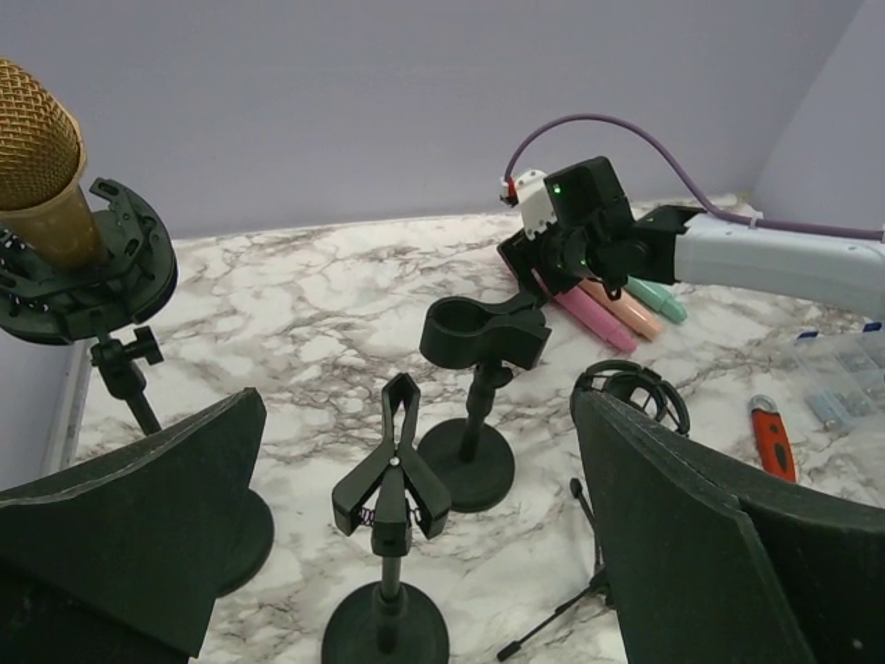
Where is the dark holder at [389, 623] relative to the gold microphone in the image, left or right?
right

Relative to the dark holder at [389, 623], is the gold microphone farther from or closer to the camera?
closer

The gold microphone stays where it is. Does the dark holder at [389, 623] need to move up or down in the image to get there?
up

